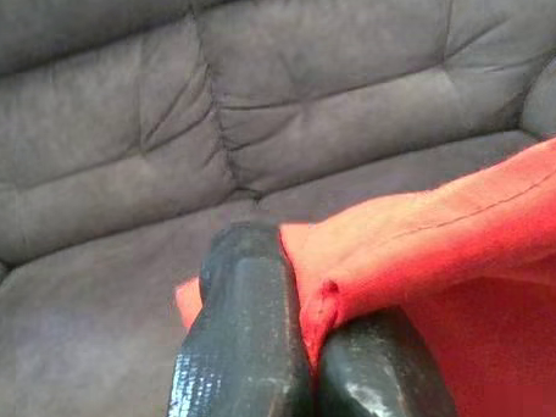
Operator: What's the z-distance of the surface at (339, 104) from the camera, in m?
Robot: Along the camera's viewing axis, the surface at (339, 104) is 0.824 m out.
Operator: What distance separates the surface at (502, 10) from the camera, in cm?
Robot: The surface at (502, 10) has a depth from the camera of 77.9 cm.
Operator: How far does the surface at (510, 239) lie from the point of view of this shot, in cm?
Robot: The distance between the lens and the surface at (510, 239) is 6.2 cm.
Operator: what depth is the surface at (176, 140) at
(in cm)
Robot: The camera sees the surface at (176, 140) at a depth of 84.1 cm.
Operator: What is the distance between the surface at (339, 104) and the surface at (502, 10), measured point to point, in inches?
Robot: A string stretched from the surface at (339, 104) to the surface at (502, 10) would measure 11.3 in.
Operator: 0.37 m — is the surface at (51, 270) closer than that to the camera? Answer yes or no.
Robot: No.
